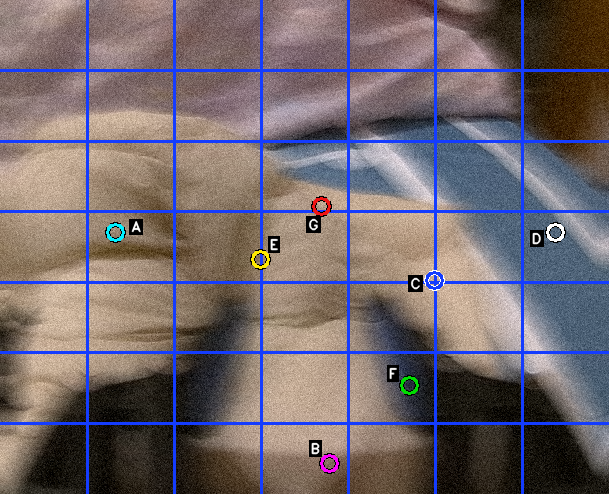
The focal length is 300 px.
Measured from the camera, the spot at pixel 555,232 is 17.5 cm away.
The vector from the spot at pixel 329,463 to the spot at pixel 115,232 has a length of 10.3 cm.
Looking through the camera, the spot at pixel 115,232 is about 9.4 cm away.
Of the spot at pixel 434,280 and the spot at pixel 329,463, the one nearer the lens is the spot at pixel 329,463.
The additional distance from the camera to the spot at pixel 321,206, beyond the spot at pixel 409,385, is 4.1 cm.
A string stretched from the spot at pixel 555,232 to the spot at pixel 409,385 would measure 20.2 cm.
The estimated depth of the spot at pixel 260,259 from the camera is 11.0 cm.
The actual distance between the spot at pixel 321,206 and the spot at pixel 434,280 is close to 5.2 cm.
